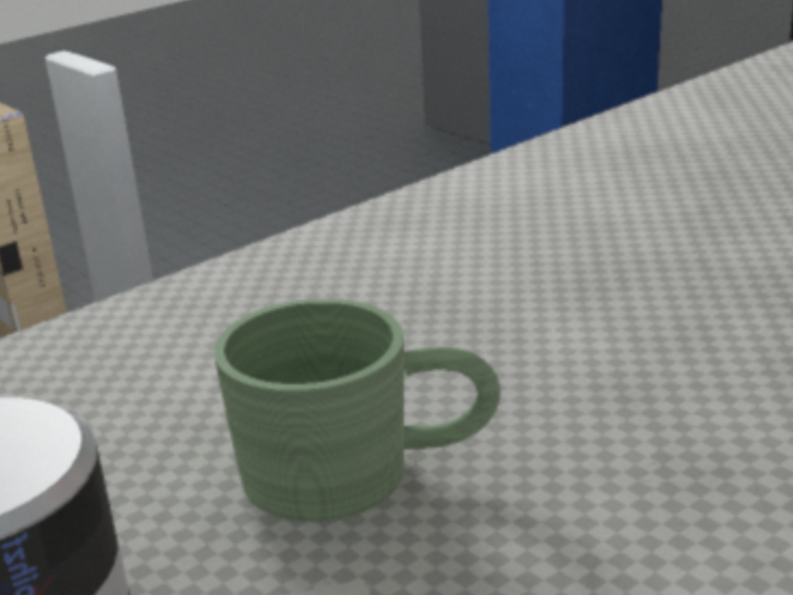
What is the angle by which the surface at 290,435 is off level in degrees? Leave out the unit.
87
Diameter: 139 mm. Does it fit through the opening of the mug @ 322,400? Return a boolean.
false
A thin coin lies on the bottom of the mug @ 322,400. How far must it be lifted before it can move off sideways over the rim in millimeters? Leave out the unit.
62
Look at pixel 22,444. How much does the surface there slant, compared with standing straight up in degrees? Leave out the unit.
90
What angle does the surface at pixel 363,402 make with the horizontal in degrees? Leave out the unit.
88
